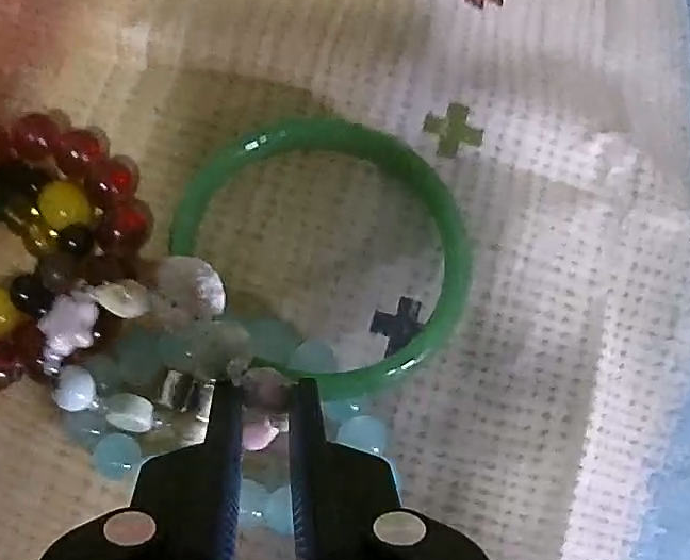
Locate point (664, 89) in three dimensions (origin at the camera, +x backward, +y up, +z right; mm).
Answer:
(-195, 62, 109)

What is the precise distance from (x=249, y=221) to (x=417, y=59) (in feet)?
0.23

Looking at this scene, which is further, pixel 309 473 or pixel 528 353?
pixel 528 353

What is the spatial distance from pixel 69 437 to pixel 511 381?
0.11 m

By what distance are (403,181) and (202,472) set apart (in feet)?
0.34

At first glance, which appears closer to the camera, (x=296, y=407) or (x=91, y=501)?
(x=296, y=407)

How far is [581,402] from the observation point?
0.16 meters

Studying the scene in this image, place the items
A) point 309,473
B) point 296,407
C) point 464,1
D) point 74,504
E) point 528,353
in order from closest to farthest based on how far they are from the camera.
point 309,473
point 296,407
point 74,504
point 528,353
point 464,1

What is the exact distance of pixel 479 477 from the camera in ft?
0.51

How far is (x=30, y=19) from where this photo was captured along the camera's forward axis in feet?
0.57

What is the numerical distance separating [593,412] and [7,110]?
18.3 cm

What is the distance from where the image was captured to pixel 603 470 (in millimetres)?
159

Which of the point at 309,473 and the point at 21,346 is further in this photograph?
the point at 21,346

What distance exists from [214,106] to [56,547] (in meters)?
0.13

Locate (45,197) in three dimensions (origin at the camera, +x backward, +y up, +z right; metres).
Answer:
(-0.156, 0.021, -0.077)

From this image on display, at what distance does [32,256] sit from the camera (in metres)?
0.16

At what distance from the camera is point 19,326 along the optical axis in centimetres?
14.5

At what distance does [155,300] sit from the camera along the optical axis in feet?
0.50

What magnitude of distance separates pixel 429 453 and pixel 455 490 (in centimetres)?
1.1

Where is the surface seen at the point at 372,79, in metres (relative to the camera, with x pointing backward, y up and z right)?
(-0.178, 0.056, 0.008)

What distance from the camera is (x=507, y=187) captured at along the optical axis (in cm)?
17.4

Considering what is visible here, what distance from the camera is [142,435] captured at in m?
0.15

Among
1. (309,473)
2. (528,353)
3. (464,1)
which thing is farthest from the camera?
(464,1)
